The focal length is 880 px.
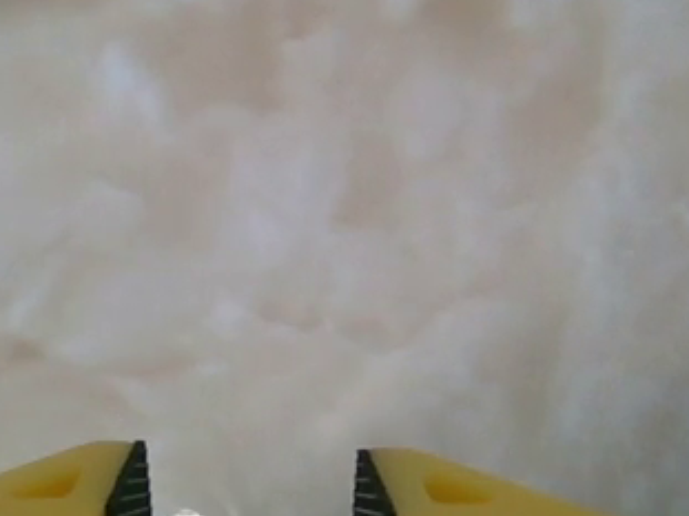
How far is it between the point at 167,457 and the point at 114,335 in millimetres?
28

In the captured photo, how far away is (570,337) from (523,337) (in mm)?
24

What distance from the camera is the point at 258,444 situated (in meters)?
0.19

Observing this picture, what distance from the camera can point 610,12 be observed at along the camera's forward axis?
272 millimetres

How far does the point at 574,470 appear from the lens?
27.9 cm

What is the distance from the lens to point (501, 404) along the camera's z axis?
0.25 m

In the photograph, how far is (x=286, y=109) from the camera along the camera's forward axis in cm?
18.5

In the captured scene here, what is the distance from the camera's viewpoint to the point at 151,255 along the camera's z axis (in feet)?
0.54

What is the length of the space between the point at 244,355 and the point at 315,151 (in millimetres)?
47

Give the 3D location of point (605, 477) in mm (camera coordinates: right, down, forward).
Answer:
(81, 68, 292)

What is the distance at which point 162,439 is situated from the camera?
172 millimetres

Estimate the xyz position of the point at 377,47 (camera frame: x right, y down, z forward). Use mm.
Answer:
(8, -49, 203)

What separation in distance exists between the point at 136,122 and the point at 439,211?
0.09 m

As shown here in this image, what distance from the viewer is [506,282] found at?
246mm

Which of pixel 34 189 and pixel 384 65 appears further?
pixel 384 65

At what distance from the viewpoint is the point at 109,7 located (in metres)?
0.15

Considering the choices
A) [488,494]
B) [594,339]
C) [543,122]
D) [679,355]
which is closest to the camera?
[488,494]

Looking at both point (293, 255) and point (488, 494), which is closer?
point (488, 494)

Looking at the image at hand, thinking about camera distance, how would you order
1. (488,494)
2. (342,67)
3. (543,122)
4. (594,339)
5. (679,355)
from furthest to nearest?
(679,355), (594,339), (543,122), (342,67), (488,494)

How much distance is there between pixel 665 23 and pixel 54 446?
0.24 meters

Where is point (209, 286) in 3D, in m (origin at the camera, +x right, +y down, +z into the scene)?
(-0.027, 0.006, 0.176)

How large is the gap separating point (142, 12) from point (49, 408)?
0.245 ft

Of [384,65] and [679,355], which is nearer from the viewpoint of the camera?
[384,65]
